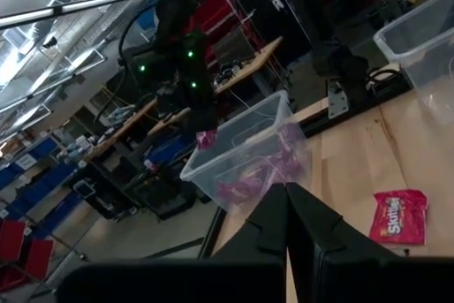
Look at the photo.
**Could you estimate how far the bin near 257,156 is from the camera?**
Around 54.2 cm

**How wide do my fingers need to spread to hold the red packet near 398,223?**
Around 6.2 cm

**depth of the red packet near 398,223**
Around 36.3 cm

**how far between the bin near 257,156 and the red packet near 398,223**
Around 26.5 cm

